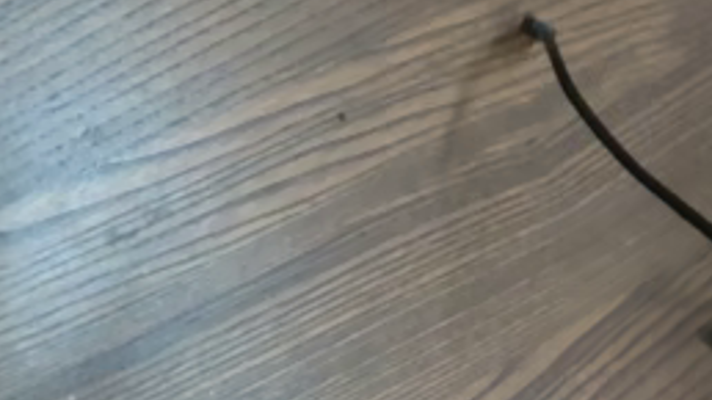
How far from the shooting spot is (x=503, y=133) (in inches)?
17.89

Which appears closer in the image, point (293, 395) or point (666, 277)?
point (293, 395)

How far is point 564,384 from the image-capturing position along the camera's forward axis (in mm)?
455

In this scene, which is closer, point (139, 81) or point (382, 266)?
point (139, 81)

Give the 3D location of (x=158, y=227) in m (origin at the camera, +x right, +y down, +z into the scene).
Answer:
(-0.086, 0.012, 0.381)

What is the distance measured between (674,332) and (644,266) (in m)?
0.037

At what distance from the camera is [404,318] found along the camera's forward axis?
42.4cm

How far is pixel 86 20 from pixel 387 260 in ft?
0.572

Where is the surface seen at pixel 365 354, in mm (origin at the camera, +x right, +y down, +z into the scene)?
(3, 70, 415)

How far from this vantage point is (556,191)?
464 millimetres

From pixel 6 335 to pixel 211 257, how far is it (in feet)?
0.302

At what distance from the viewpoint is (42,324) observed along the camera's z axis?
1.174 feet

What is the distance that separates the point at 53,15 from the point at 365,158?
0.156 meters

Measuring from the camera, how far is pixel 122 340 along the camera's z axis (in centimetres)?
37.1

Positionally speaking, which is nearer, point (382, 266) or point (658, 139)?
point (382, 266)

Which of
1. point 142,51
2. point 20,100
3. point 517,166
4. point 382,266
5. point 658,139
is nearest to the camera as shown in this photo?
point 20,100

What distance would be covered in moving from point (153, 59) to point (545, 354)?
9.19 inches

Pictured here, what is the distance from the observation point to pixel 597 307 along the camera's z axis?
1.532 ft

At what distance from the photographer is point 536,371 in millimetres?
450

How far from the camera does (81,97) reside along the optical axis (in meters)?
0.372

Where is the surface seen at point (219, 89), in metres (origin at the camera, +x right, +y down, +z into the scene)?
(-0.062, -0.050, 0.397)

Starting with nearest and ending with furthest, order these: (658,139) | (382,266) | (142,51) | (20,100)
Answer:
(20,100)
(142,51)
(382,266)
(658,139)

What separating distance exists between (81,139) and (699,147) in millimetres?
322
